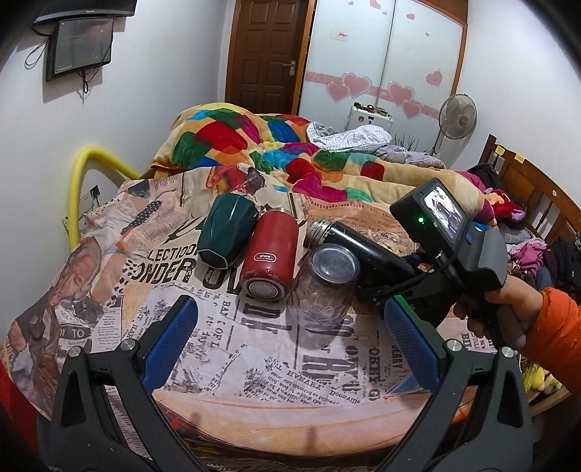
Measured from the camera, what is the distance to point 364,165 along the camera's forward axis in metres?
0.75

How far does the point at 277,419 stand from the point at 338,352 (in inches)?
3.96

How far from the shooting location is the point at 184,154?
0.63 metres

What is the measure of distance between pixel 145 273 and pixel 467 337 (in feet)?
1.73

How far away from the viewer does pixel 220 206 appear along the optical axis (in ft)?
0.94

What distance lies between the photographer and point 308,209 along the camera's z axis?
1.791 ft

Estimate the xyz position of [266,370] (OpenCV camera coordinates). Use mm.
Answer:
(-25, 140, 199)

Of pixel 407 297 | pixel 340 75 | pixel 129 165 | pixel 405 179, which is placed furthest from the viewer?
pixel 340 75

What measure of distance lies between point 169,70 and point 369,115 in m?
1.66

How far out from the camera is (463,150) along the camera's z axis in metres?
1.47

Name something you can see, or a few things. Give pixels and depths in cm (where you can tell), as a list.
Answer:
- colourful quilt (276, 145): 85.0 cm
- red flask (270, 254): 24.3 cm
- dark green cup (225, 232): 26.6 cm
- newspaper-print cloth (232, 348): 21.2 cm
- clear glass cup (323, 287)
- wooden headboard (526, 188)

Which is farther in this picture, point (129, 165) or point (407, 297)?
point (129, 165)

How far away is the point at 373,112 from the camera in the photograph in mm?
1559

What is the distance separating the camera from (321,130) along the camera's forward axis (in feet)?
3.19

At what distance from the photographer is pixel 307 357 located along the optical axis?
21.4cm

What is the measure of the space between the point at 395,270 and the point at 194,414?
0.27 metres

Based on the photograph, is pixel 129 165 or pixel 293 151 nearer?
pixel 293 151

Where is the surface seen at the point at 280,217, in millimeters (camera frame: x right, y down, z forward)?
(-14, -22, 293)
